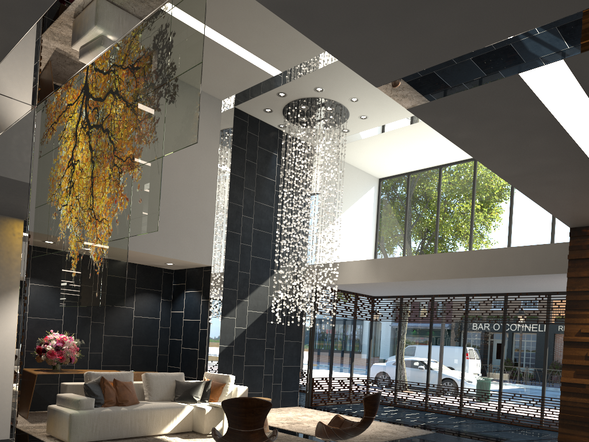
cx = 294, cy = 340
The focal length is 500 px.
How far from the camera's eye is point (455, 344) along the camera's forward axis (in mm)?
11485

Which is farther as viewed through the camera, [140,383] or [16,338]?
[140,383]

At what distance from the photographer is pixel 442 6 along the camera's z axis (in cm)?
195

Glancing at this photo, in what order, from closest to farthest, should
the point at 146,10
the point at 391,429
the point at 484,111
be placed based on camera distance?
the point at 146,10 < the point at 484,111 < the point at 391,429

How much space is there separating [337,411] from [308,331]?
195 centimetres

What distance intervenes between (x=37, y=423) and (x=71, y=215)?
3.86 m

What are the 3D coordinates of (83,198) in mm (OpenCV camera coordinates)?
(-2022, -1357, 4744)

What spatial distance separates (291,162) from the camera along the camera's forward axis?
10.1 metres

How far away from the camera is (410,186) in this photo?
41.1ft

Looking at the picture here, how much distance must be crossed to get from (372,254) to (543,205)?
875cm

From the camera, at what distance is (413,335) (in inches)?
482

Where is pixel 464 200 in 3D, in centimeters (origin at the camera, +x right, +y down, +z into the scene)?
(394, -324, 1151)

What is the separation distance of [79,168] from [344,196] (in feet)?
27.1

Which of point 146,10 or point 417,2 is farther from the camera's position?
point 146,10

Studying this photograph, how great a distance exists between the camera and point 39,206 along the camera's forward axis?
5.54 meters

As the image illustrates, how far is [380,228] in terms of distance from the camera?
13089mm

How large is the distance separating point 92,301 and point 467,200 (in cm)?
952

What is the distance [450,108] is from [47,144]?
4.58m

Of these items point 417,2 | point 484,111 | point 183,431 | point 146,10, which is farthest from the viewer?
point 183,431

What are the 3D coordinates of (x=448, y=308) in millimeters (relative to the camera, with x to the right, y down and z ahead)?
(3591, -747, 11574)

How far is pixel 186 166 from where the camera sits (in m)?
8.88

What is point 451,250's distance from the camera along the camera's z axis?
38.3 ft

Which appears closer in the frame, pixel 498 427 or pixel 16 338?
pixel 16 338
